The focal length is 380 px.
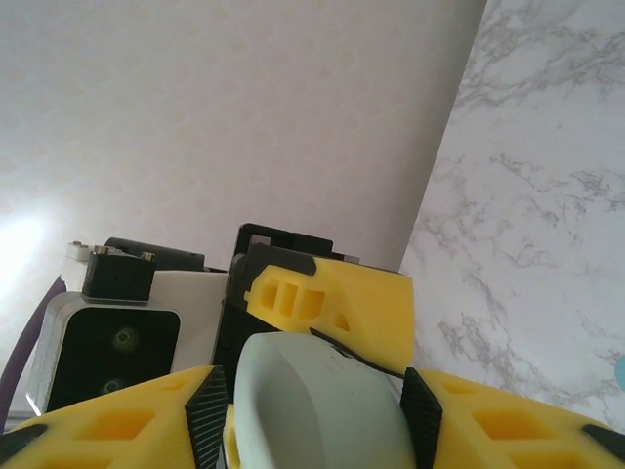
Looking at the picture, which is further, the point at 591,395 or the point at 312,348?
the point at 591,395

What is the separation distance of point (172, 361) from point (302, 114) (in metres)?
0.581

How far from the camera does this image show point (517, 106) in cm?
52.2

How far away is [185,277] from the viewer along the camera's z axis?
16.3 cm

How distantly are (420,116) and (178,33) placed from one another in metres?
0.446

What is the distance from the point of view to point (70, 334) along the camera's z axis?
120 millimetres

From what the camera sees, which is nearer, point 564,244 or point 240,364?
point 240,364

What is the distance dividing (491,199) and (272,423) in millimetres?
528

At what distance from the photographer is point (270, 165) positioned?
2.219ft

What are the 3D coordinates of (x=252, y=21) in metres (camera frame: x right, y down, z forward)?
(-0.099, -0.341, 0.606)

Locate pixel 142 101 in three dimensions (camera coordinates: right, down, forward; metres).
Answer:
(-0.269, -0.208, 0.593)

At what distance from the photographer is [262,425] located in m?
0.091

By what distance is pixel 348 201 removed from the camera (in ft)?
2.417

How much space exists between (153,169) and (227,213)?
0.459 feet

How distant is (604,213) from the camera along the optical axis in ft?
1.258

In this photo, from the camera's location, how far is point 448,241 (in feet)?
2.008

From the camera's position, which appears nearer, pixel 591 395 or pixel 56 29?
pixel 591 395
